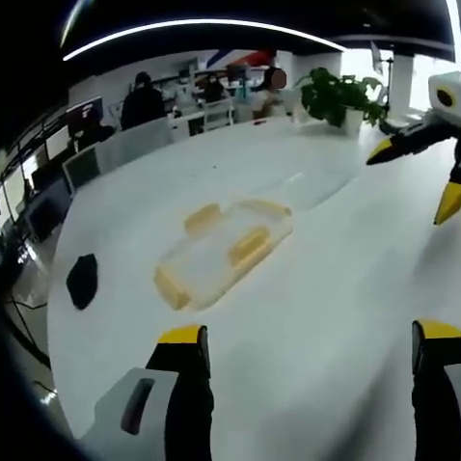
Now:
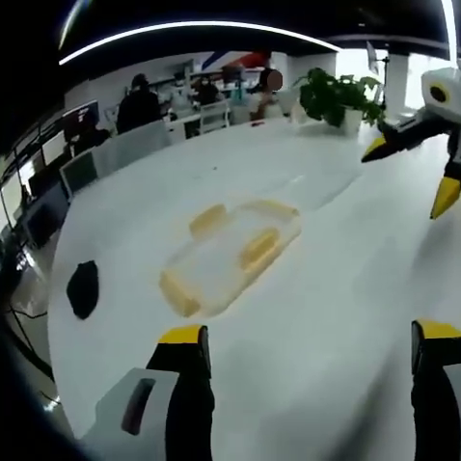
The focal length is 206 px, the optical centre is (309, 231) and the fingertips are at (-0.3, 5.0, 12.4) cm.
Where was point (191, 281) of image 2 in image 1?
[184, 276]
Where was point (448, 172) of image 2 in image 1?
[454, 177]
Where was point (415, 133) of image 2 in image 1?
[421, 137]
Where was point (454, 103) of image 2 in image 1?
out of view
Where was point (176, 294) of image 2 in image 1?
[170, 290]
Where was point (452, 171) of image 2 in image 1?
[458, 176]
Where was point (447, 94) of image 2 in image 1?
[453, 98]
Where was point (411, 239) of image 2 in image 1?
[413, 245]
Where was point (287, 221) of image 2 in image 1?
[278, 220]
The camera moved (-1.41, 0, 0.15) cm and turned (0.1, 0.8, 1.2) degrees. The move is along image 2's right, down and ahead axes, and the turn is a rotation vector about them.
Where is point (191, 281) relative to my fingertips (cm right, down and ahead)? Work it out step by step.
Same point in image 1: (184, 276)
Lens distortion: too large to triangulate
Depth by eye ≈ 19.9 cm
Right of the camera ≈ -13.3 cm
Down from the camera ≈ 5.6 cm
From the fingertips = (right, down, depth) − fingertips = (-13.3, 5.6, 19.9) − (-0.3, 5.0, 12.4) = (-13.0, 0.6, 7.5) cm
If I closed now, would that point be between the fingertips? no
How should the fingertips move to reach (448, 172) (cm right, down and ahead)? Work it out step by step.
Same point in image 1: (454, 177)
Lens distortion: too large to triangulate
Depth by eye ≈ 18.3 cm
Right of the camera ≈ 15.5 cm
Down from the camera ≈ -6.6 cm
From the fingertips = (right, down, depth) − fingertips = (15.5, -6.6, 18.3) − (-0.3, 5.0, 12.4) = (15.8, -11.6, 5.9) cm
If I closed now, would that point be between the fingertips? no
